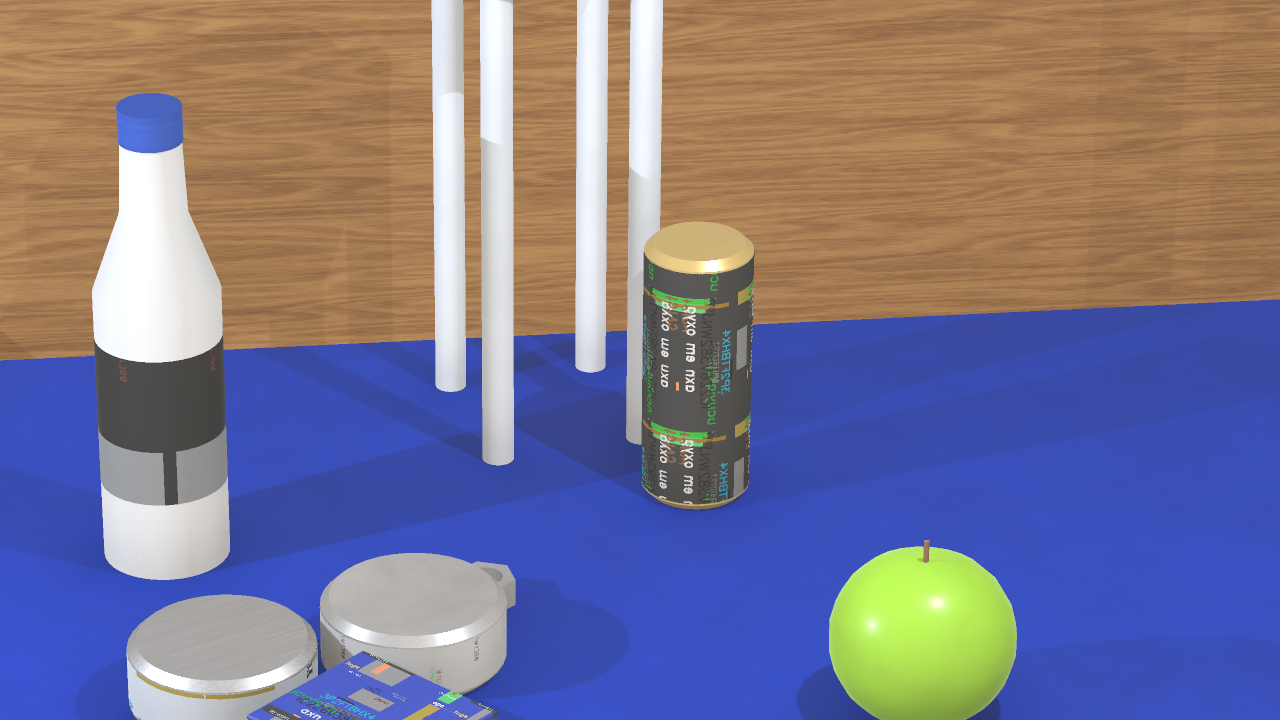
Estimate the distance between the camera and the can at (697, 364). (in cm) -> 218 centimeters
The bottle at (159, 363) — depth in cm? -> 210 centimeters
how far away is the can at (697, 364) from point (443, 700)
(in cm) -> 26 centimeters
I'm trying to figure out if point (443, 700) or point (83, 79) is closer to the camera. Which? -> Point (443, 700)
